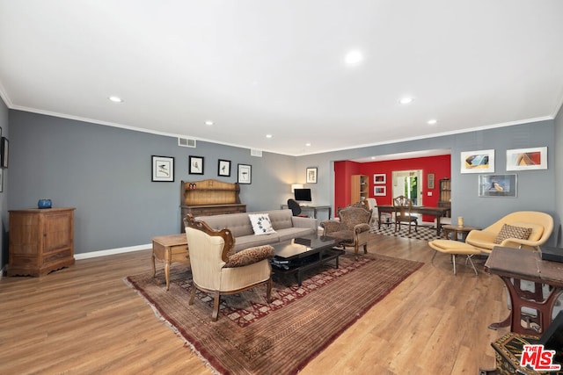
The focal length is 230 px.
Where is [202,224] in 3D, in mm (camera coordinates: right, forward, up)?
(-801, 2352, -376)

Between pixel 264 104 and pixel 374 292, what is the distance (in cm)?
293

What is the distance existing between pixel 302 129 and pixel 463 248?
344 cm

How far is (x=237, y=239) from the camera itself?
386 cm

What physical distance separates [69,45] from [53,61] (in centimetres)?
49

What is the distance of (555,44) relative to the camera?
1934 millimetres

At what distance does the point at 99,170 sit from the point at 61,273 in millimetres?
1864

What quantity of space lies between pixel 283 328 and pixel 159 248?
1918 millimetres

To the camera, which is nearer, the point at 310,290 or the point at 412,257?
the point at 310,290

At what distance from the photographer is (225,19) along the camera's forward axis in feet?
5.52

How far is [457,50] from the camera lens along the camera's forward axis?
79.9 inches

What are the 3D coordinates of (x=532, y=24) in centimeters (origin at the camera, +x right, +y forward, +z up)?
(185, 170, 120)

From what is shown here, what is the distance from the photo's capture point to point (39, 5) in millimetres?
1584

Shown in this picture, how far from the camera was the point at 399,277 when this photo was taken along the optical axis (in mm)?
3344

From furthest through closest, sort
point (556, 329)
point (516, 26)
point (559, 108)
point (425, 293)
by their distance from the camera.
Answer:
point (559, 108) → point (425, 293) → point (516, 26) → point (556, 329)

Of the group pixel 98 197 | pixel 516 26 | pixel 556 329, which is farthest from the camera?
pixel 98 197

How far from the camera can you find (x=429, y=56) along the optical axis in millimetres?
2129

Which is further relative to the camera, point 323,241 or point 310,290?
point 323,241

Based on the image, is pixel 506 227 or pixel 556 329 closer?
pixel 556 329

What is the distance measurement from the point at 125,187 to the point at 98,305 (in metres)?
2.74

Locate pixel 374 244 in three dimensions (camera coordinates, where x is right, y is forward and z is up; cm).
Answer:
(218, 543, -134)

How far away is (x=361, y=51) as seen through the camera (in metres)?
2.04

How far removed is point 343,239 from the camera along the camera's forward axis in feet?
13.9
